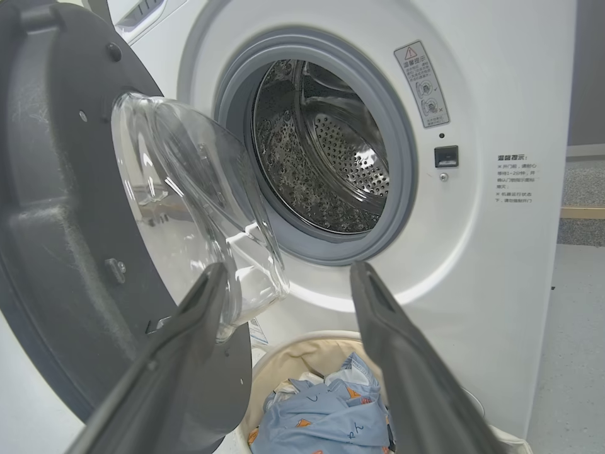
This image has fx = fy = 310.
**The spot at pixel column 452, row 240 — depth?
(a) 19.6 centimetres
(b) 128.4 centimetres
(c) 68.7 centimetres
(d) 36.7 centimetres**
d

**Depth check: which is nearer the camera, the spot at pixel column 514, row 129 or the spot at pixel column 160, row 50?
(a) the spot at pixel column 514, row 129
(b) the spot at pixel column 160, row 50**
a

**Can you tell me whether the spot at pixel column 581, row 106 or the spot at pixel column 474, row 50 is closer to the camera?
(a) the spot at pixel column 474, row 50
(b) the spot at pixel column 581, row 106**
a

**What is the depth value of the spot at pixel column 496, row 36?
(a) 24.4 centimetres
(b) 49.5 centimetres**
a

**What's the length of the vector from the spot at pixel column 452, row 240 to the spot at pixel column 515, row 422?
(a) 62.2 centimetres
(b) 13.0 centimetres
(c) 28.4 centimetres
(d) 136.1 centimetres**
c

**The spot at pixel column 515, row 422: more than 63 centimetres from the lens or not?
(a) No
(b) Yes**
a

